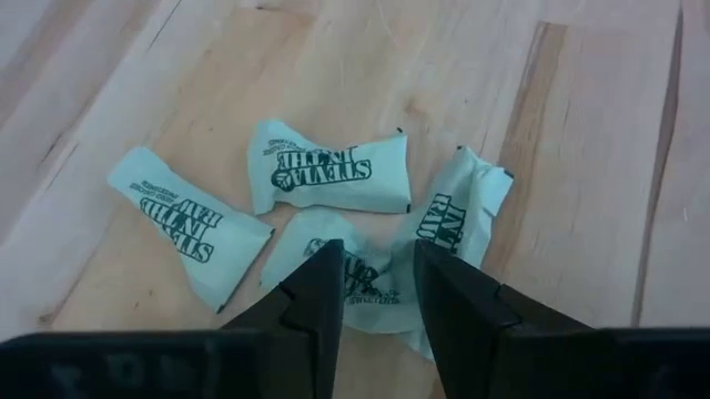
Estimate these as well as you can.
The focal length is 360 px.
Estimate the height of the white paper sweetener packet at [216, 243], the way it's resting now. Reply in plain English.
It's 1.6 cm tall.
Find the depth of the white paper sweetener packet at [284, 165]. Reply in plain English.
Approximately 12.2 cm.
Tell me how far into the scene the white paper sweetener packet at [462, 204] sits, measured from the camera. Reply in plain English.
About 11.0 cm from the camera.
